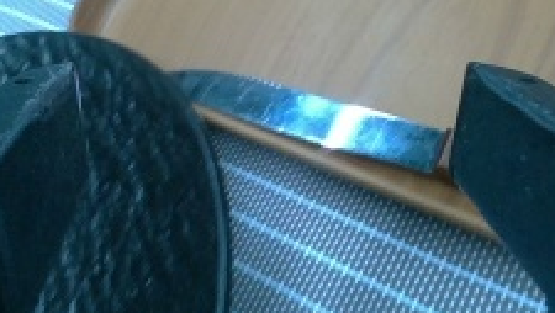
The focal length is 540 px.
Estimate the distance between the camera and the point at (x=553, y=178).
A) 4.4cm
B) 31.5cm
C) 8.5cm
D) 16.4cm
C) 8.5cm
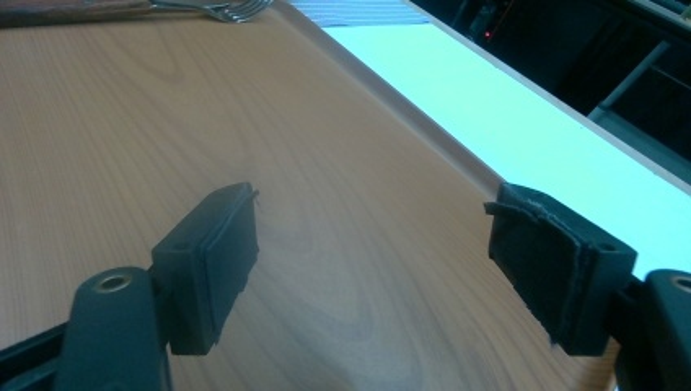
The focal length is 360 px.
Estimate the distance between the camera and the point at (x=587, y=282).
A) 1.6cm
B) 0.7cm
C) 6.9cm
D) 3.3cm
C) 6.9cm
